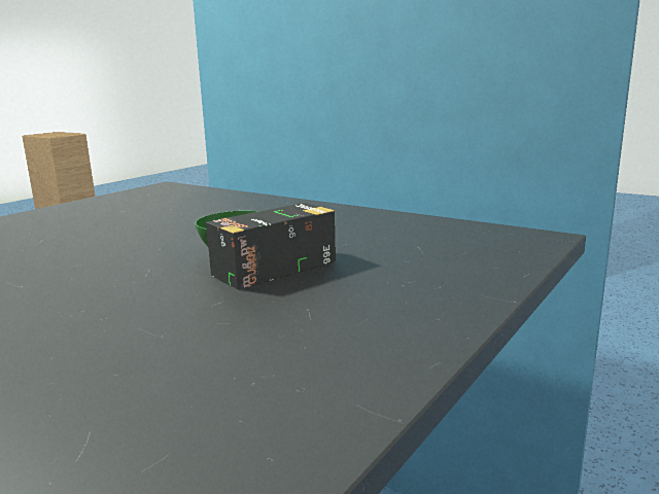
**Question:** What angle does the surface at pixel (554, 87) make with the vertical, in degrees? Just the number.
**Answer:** 0

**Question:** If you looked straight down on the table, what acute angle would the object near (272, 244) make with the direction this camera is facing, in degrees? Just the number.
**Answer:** 51

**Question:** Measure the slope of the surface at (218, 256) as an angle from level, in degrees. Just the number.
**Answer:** 90

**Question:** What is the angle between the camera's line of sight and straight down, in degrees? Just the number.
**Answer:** 73

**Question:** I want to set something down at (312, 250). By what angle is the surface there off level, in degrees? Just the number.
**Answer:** 90

